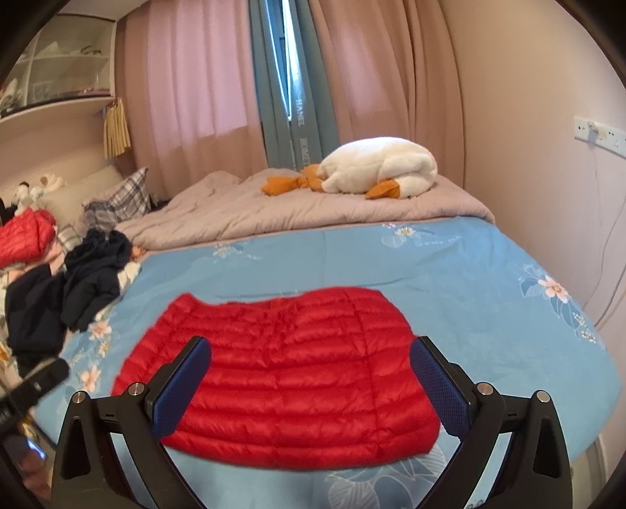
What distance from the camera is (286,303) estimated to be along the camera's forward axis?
1.355ft

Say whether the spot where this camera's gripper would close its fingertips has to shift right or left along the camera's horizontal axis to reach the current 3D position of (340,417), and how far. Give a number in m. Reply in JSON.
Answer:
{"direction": "right", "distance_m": 0.027}

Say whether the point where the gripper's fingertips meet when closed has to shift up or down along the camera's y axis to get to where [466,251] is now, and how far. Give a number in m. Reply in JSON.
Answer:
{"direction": "up", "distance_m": 0.083}

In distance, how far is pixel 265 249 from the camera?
28.62 inches

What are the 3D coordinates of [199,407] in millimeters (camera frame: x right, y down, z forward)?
(-129, 158, 221)

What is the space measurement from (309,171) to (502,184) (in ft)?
3.523

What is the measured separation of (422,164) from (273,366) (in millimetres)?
847

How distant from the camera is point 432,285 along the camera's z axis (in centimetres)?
47.2

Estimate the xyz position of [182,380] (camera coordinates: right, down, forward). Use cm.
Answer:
(-5.0, 4.3, 7.6)

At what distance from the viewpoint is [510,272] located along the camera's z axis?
17.65 inches

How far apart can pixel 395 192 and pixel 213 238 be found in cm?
69.5

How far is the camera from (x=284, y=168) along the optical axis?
1441 millimetres

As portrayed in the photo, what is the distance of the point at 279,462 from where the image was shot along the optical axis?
19.3 cm

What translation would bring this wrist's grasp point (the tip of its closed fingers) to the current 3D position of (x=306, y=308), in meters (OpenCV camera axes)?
(-0.010, 0.019, 0.212)

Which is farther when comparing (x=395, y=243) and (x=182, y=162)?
(x=182, y=162)

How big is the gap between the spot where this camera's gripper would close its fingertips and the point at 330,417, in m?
0.140

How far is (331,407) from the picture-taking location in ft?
0.715

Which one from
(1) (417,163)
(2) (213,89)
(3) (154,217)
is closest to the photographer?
(1) (417,163)

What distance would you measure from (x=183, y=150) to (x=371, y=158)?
1.305 metres

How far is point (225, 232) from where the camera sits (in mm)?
837

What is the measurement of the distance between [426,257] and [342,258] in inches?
8.69

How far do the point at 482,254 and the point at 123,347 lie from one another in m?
0.936

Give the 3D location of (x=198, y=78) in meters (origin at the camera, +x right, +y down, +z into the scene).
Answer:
(-0.753, -1.259, 1.089)

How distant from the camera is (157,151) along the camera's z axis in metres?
1.323

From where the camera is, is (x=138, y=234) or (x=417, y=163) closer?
(x=417, y=163)

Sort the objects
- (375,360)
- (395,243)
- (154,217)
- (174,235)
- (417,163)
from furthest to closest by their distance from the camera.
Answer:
(154,217), (174,235), (417,163), (395,243), (375,360)
